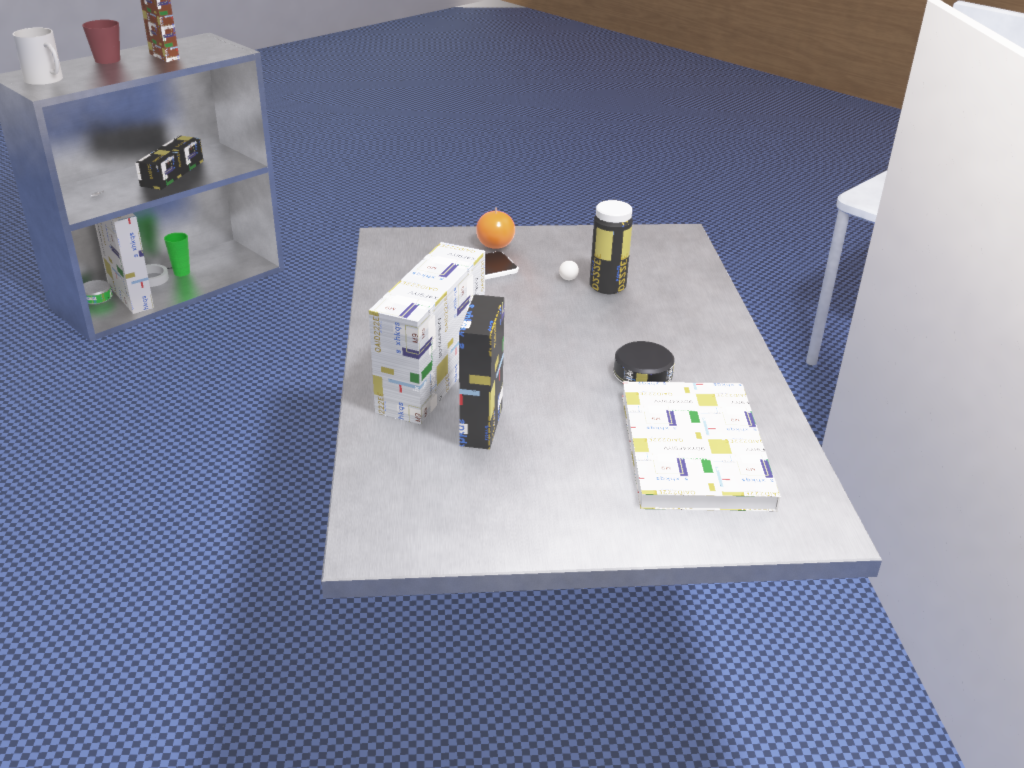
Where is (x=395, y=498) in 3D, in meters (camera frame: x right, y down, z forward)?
(-0.141, 0.139, 1.245)

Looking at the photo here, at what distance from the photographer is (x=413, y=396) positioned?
4.428ft

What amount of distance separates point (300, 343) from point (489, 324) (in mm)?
1555

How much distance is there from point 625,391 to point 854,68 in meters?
3.642

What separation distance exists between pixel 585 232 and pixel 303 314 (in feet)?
3.936

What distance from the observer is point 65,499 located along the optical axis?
2.174 meters

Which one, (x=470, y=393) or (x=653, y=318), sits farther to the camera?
(x=653, y=318)

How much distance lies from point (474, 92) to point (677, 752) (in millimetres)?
3387

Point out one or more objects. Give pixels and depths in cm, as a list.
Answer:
- book (697, 448): 130.3 cm
- box (423, 331): 130.8 cm

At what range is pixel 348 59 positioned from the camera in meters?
4.837

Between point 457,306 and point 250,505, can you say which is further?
point 250,505

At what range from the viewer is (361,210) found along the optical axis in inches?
134.82

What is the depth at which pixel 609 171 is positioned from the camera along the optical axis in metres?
3.757

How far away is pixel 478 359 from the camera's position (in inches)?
49.45

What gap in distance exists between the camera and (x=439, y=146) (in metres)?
3.928

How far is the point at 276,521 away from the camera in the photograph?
213.1 cm

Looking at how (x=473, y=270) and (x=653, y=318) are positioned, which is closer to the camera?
(x=473, y=270)

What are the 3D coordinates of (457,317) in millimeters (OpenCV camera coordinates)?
(-75, -91, 1408)
